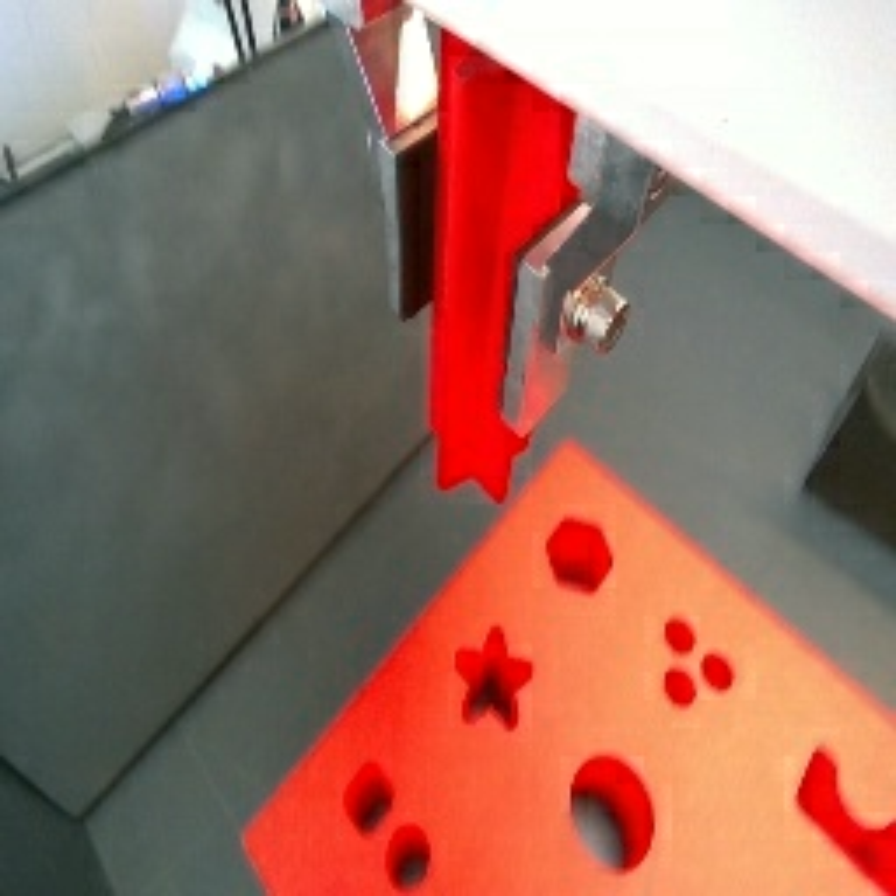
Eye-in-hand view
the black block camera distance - 33.8 cm
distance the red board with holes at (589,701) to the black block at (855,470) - 22.0 cm
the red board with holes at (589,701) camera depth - 25.7 cm
